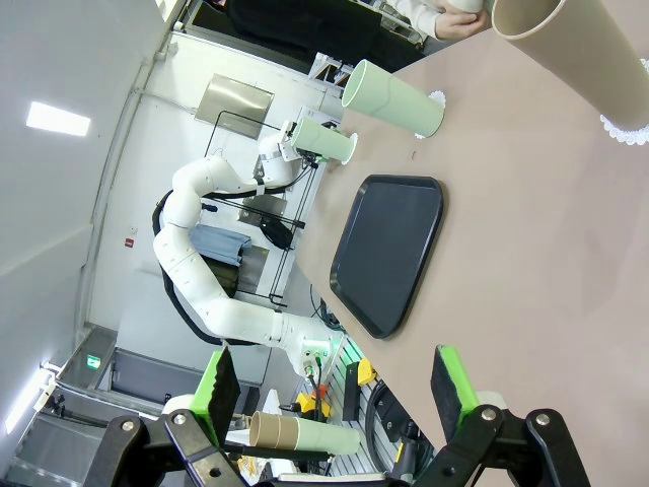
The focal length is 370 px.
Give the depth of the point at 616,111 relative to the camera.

Around 22.6 cm.

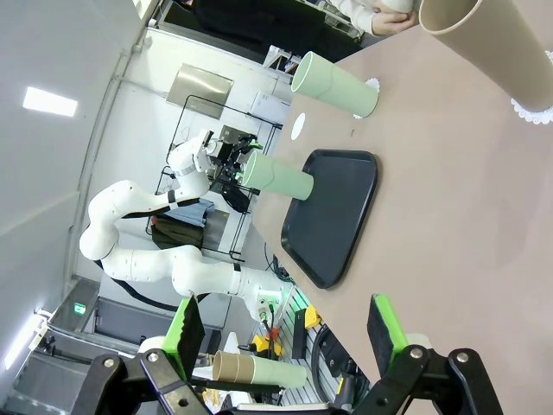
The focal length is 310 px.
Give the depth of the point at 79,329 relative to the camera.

Around 393.0 cm.

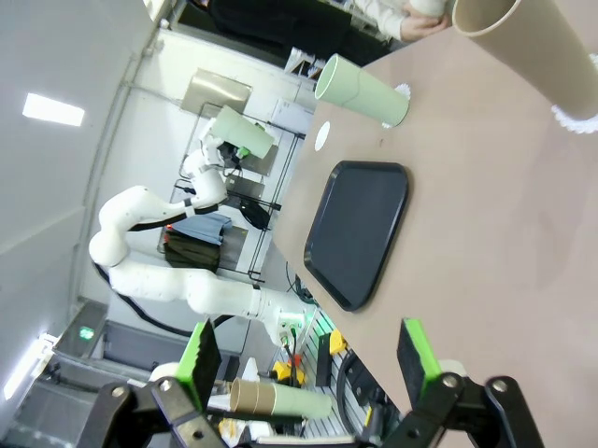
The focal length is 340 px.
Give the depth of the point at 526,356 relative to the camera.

Around 25.0 cm.

